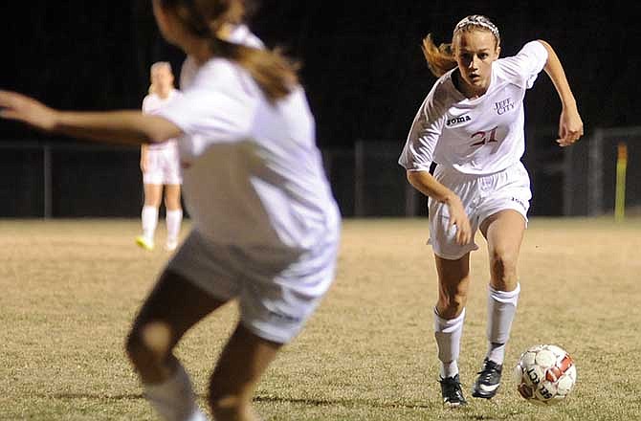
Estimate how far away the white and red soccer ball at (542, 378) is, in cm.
1196.1
